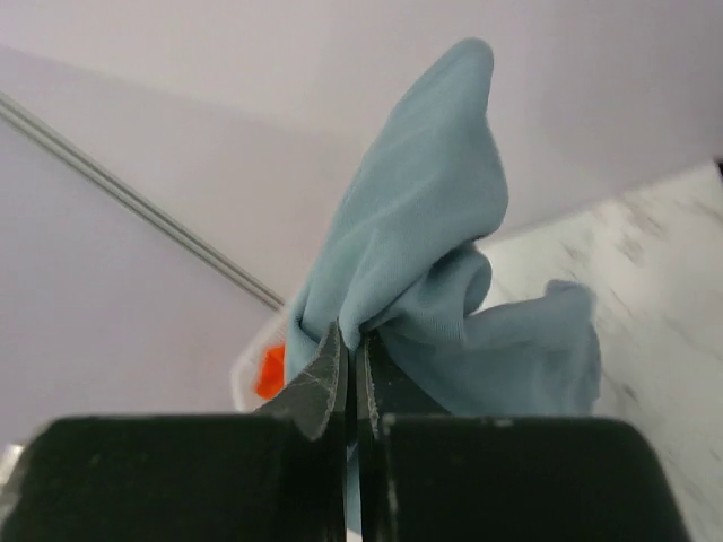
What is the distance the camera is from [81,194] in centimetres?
84.1

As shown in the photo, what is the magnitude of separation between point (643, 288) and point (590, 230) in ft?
0.45

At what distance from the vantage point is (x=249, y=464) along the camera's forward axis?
0.104 ft

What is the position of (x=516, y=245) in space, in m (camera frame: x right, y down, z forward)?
(0.272, -0.046, 0.761)

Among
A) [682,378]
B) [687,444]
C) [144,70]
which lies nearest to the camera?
[687,444]

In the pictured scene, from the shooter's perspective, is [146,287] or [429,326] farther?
[146,287]

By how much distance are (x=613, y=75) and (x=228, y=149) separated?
1.920 ft

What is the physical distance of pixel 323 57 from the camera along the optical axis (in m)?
0.60

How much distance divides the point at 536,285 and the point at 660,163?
9.52 inches

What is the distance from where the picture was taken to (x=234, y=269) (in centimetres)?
103.3

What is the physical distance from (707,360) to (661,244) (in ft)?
0.58

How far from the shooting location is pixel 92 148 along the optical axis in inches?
32.40

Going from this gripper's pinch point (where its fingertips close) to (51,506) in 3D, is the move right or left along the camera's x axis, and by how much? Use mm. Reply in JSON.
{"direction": "left", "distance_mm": 19}

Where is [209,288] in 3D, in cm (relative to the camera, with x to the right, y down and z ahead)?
(-33.9, 3.7, 99.7)

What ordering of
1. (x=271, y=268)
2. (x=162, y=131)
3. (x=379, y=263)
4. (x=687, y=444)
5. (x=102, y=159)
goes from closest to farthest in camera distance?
1. (x=379, y=263)
2. (x=687, y=444)
3. (x=162, y=131)
4. (x=102, y=159)
5. (x=271, y=268)

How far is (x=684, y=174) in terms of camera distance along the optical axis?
624mm

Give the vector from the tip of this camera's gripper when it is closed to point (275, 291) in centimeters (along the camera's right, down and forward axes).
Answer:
(-20.7, 2.8, 94.7)

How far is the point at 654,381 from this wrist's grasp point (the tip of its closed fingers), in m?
0.50

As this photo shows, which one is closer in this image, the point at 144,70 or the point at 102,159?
the point at 144,70

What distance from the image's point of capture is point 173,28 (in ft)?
2.00

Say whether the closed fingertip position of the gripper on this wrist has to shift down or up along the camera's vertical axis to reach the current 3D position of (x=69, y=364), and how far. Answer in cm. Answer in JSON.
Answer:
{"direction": "down", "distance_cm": 13.7}

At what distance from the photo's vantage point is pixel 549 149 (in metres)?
0.64

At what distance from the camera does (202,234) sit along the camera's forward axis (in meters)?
0.97

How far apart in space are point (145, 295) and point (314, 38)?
0.59 m

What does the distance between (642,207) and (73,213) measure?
96.6 cm

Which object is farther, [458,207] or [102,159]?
[102,159]

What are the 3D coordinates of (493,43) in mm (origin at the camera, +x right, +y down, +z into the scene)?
(166, -283, 543)
